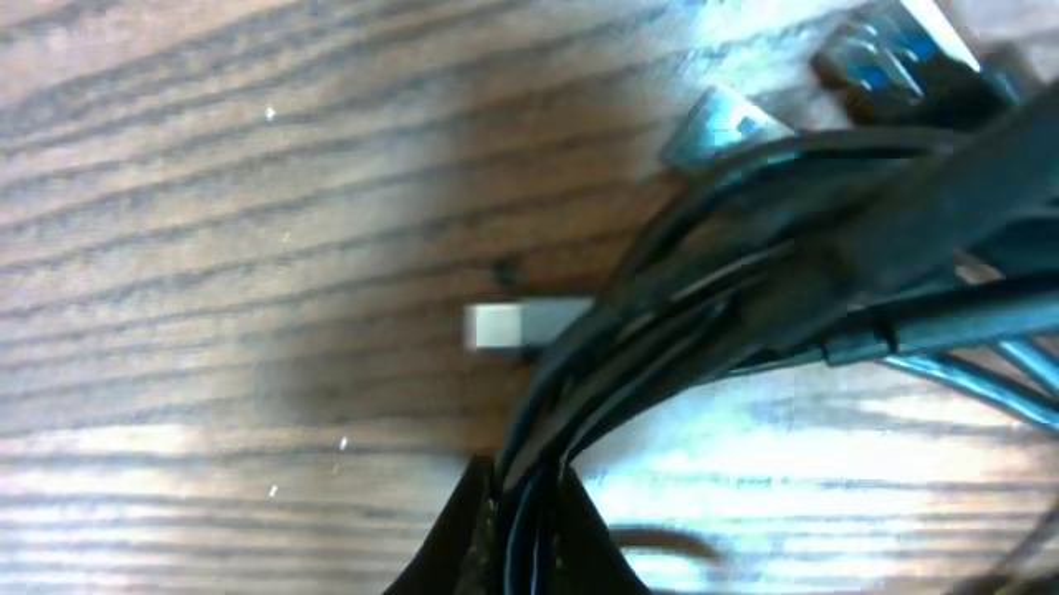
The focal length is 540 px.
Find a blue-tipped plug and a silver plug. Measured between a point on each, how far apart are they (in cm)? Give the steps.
Blue-tipped plug: at (876, 60), depth ≈ 7.4 cm
Silver plug: at (522, 324), depth ≈ 9.0 cm
Offset in the image plane ≈ 6.2 cm
Depth offset = 9.0 - 7.4 = 1.6 cm
Total distance = √(offset in the image plane² + depth offset²) = √(6.2² + 1.6²) = 6.4 cm
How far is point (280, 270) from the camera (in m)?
0.09
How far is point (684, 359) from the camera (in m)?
0.08
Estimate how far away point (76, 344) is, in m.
0.10
